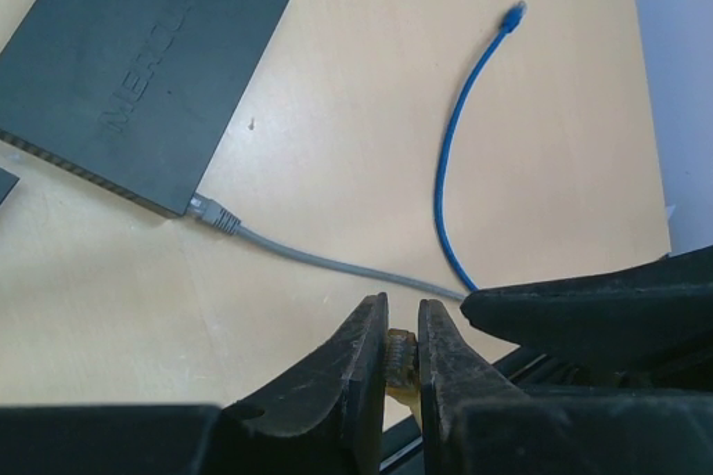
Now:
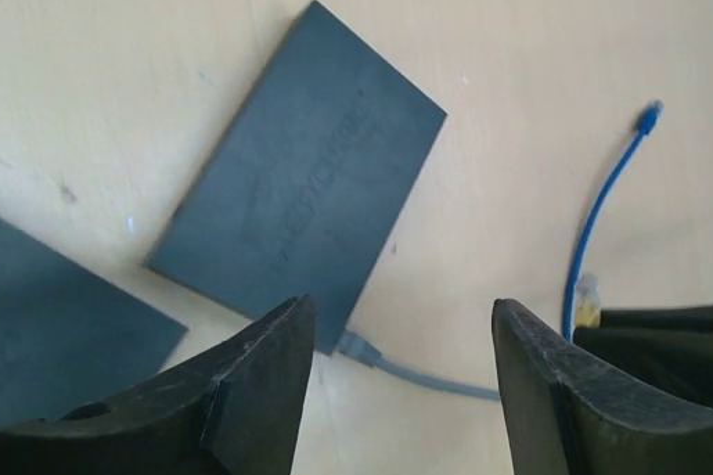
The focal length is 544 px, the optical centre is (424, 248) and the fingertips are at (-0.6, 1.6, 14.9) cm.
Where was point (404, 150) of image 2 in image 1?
[250, 18]
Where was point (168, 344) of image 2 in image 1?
[0, 193]
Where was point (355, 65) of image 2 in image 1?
out of view
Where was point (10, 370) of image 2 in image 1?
out of view
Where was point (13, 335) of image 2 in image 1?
out of view
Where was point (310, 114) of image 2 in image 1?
out of view
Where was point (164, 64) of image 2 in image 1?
out of view
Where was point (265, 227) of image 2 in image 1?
[97, 83]
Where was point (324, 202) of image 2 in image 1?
[164, 63]
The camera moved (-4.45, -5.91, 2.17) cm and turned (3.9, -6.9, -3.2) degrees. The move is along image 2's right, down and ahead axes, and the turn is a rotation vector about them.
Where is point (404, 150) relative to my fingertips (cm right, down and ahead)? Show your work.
In image 1: (250, 18)
Lens distortion: small
With the camera's turn undone = (250, 18) rotated by (-3.9, 6.9, 3.2) degrees = (335, 59)
Disparity in y = 59 - 150 = -91 px
Pixels from centre = 59 - 248 = -189 px
Depth = (focal length * move down - pixels from centre * move ahead) / disparity = (544 * (-5.91) - (-189) * 2.17) / (-91) = (-3215.04 - (-410.13)) / (-91) = -2804.91 / (-91) = 30.8 cm
Right of the camera = (x - centre x) * depth / focal length = (404 - 424) * 30.8 / 544 = -1.1 cm
Down from the camera = (y - centre y) * depth / focal length = (150 - 248) * 30.8 / 544 = -5.5 cm
Offset = (right, down, depth) - fingertips = (-1.1, -5.5, 30.8) - (-0.6, 1.6, 14.9) = (-0.5, -7.1, 15.9) cm
Would the fingertips close on that exact spot? no
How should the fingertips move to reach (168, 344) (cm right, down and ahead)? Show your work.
In image 1: (0, 193)
Lens distortion: small
With the camera's turn undone = (0, 193) rotated by (-3.9, 6.9, 3.2) degrees = (101, 213)
Disparity in y = 213 - 344 = -131 px
Pixels from centre = 213 - 248 = -35 px
Depth = (focal length * move down - pixels from centre * move ahead) / disparity = (544 * (-5.91) - (-35) * 2.17) / (-131) = (-3215.04 - (-75.95)) / (-131) = -3139.09 / (-131) = 24.0 cm
Right of the camera = (x - centre x) * depth / focal length = (168 - 424) * 24.0 / 544 = -11.3 cm
Down from the camera = (y - centre y) * depth / focal length = (344 - 248) * 24.0 / 544 = 4.2 cm
Offset = (right, down, depth) - fingertips = (-11.3, 4.2, 24.0) - (-0.6, 1.6, 14.9) = (-10.7, 2.6, 9.1) cm
Would the fingertips close on that exact spot? no
